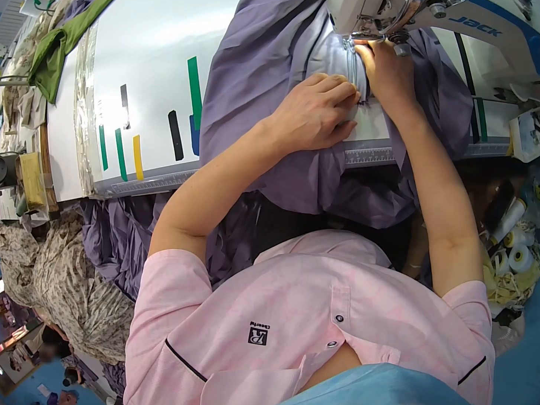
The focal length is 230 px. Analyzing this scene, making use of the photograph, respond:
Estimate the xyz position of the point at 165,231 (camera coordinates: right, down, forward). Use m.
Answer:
(-0.144, 0.041, 0.296)

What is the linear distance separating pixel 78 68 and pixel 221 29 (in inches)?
16.45

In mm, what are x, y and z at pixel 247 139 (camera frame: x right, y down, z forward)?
(-30, -82, 295)

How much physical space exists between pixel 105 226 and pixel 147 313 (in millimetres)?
560

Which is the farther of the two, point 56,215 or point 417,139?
point 56,215

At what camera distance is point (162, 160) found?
0.375 metres

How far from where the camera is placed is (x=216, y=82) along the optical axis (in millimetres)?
307

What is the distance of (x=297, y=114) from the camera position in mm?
277

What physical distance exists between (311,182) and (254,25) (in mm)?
257

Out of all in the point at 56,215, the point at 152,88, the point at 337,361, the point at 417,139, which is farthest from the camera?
the point at 56,215

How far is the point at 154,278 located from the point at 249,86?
0.946 ft

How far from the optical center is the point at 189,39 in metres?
0.307

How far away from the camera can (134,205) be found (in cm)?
53.6

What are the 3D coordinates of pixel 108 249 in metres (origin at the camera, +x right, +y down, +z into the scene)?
(-0.548, 0.166, 0.634)

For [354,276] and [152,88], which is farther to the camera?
[152,88]

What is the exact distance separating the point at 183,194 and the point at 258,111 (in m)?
0.162

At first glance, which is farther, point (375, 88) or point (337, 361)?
point (375, 88)

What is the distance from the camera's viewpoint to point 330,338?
0.695ft

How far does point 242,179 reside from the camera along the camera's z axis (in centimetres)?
31.3

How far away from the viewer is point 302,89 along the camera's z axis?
0.268 meters

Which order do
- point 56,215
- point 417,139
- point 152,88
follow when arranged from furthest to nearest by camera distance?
point 56,215 → point 152,88 → point 417,139

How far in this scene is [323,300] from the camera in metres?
0.255

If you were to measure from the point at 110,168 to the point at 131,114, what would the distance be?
0.129 meters
